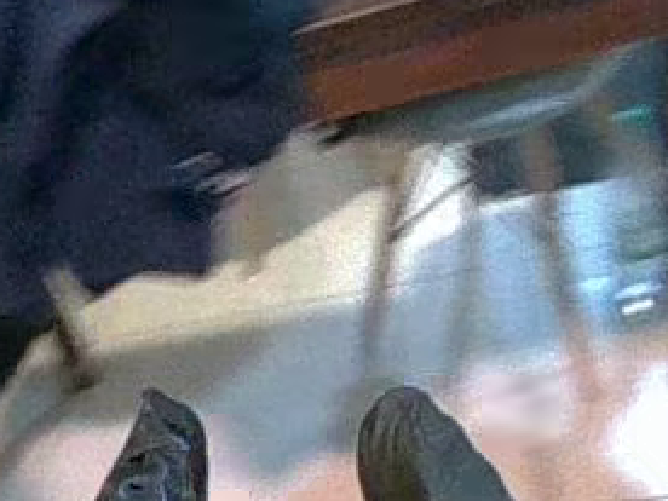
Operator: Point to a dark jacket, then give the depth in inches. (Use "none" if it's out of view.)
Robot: (78, 22), 20 inches
